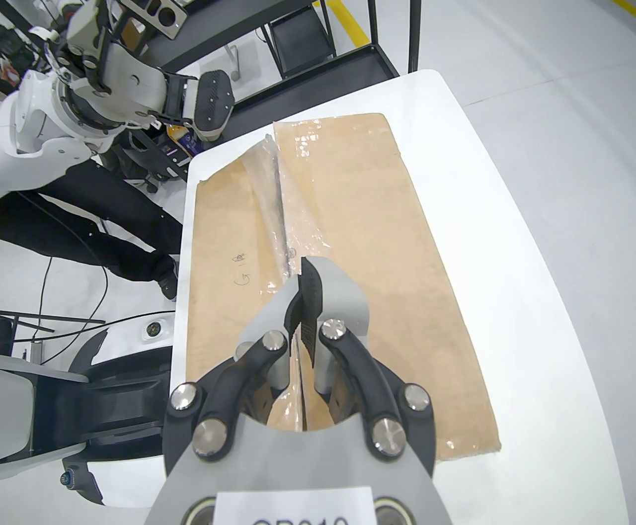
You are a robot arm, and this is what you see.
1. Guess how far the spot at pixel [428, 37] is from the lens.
The spot at pixel [428, 37] appears at a camera distance of 51.1 inches.
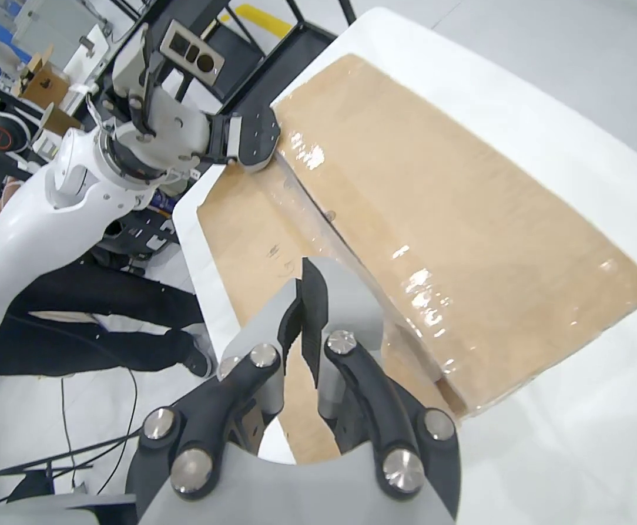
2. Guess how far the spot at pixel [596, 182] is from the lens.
The spot at pixel [596, 182] appears at a camera distance of 11.5 inches.
